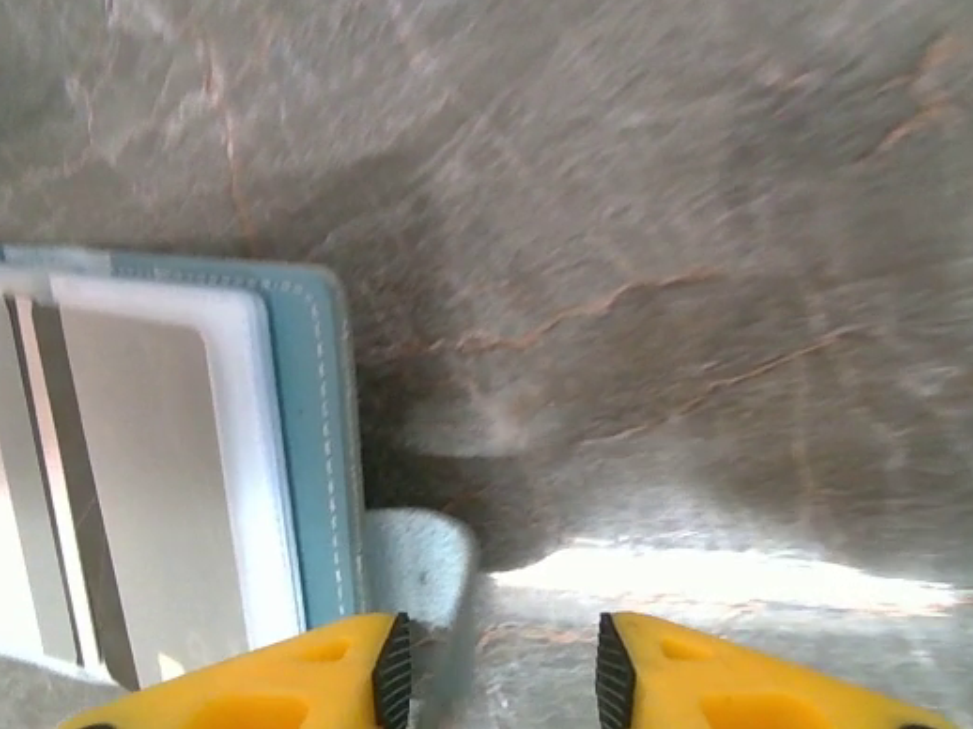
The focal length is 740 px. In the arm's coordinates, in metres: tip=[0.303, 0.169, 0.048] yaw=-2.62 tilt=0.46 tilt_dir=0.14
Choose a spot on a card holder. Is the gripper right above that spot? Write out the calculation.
Card holder: at (322, 434)
Spot straight below the gripper: (585, 532)
Error right in the image ≈ -0.033 m
Error up in the image ≈ 0.020 m
Image right, in the arm's axes = (cos(yaw), sin(yaw)) = (cos(-2.62), sin(-2.62)) = (-0.867, -0.498)
Image up, in the arm's axes = (-sin(yaw), cos(yaw)) = (0.498, -0.867)
Move = error right · image right + error up · image up = -0.033 · (-0.867, -0.498) + 0.020 · (0.498, -0.867) = (0.039, -0.001) m
Goal = tip + move = (0.303, 0.169) + (0.039, -0.001) = (0.342, 0.168) m
Distance to move = √(0.039² + (-0.001)²) = 0.039 m
Lined up (within 0.02 m)? 0.039 ≥ 0.02, so no
